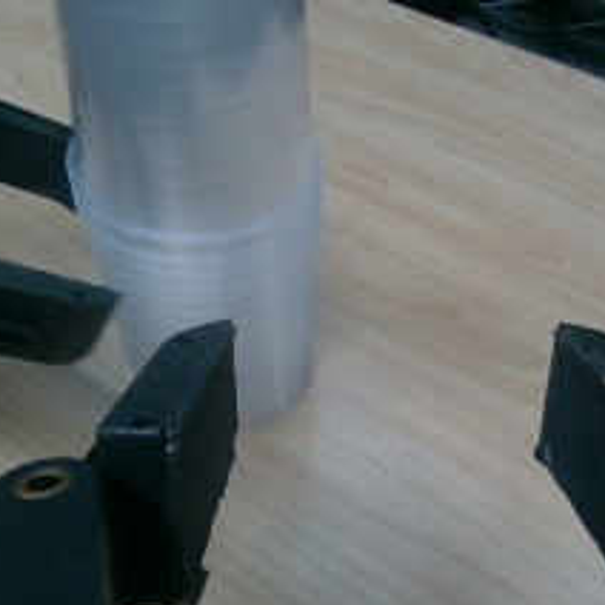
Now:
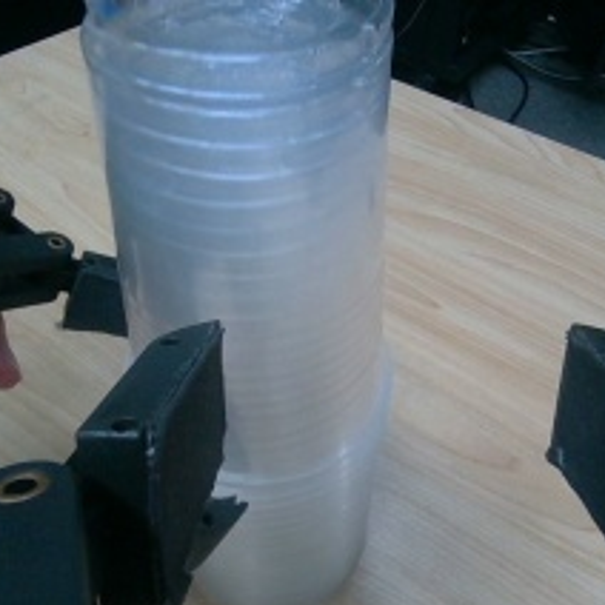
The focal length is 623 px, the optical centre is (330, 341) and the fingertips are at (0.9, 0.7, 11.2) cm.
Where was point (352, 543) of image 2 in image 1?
[299, 360]
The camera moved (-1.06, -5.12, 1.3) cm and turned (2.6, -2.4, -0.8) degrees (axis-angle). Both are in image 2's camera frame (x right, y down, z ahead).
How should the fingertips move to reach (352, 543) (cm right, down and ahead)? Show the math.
Match in image 1: (299, 360)
Lens distortion: small
Corrected for the turn = (299, 360) rotated by (-2.6, 2.4, 0.8) degrees = (325, 388)
Shift in y = 388 − 543 = -155 px
Pixels from centre = 388 − 341 = 47 px
Depth = (focal length × move down − pixels from centre × move ahead) ÷ shift = (623 × (-5.12) − 47 × 1.3) ÷ (-155) = (-3189.76 − 61.1) ÷ (-155) = -3250.86 ÷ (-155) = 21.0 cm
Right of the camera = (x − centre x) × depth ÷ focal length = (352 − 330) × 21.0 ÷ 623 = 0.7 cm
Down from the camera = (y − centre y) × depth ÷ focal length = (543 − 341) × 21.0 ÷ 623 = 6.8 cm
Offset = (right, down, depth) − fingertips = (0.7, 6.8, 21.0) − (0.9, 0.7, 11.2) = (-0.2, 6.1, 9.8) cm
Between the fingers? no
